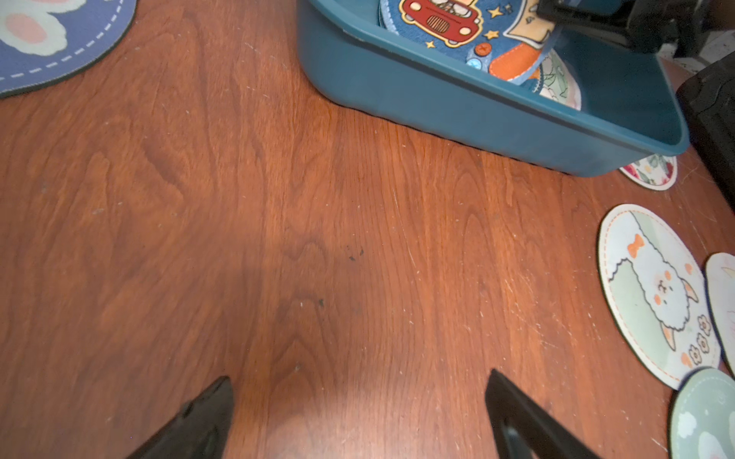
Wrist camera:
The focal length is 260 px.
| closer: the point at (155, 145) or the point at (227, 77) | the point at (155, 145) |
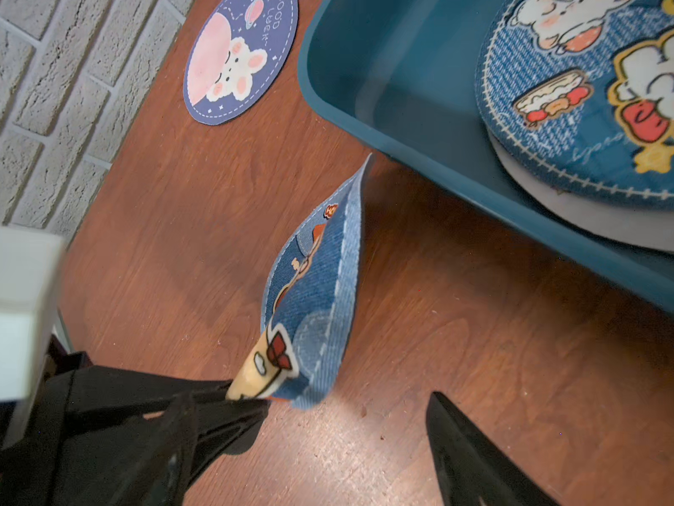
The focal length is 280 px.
| closer: the point at (514, 157) or the point at (237, 389) | the point at (237, 389) |
